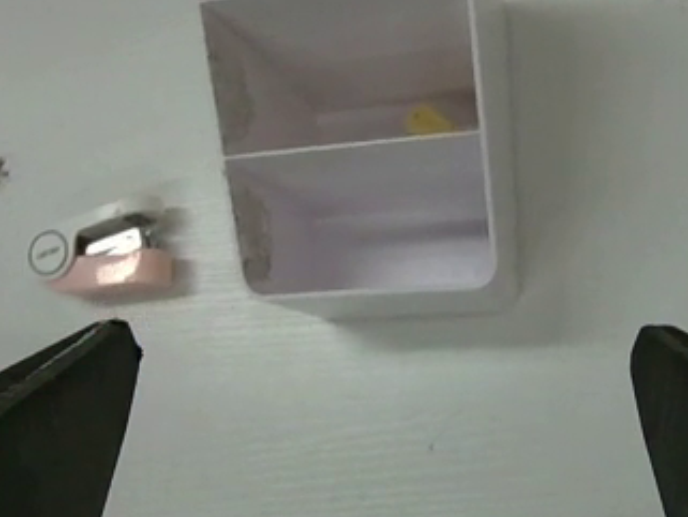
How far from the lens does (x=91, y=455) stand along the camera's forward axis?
0.133m

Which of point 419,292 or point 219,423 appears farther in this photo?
point 219,423

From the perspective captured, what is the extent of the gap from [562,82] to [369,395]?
15.7 cm

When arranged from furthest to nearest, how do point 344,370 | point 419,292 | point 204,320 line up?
point 204,320 > point 344,370 > point 419,292

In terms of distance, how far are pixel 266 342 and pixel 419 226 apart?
85mm

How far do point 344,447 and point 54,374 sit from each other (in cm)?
25.1

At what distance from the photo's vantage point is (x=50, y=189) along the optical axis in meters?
0.433

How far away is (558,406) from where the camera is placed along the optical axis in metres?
0.334

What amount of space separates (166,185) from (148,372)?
0.089 metres

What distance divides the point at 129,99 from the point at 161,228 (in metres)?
0.072

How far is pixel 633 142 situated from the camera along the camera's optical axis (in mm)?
343

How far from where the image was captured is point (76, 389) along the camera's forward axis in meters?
0.126

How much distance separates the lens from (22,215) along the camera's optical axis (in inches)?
17.13

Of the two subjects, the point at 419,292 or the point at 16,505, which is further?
the point at 419,292

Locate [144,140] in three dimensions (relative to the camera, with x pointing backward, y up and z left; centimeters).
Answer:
(-42.0, 5.9, 9.8)

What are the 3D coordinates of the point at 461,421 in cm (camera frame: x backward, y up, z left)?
(-34.5, -6.6, -4.8)

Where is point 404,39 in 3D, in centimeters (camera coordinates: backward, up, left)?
(-31.2, 8.2, -2.2)

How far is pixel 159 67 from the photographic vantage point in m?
0.426

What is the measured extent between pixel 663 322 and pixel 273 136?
0.171 m

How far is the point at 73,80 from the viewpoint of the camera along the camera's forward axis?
0.441 meters

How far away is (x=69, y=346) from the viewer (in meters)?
0.131

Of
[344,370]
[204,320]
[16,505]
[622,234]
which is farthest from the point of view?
[204,320]

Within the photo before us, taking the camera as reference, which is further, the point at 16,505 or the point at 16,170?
the point at 16,170
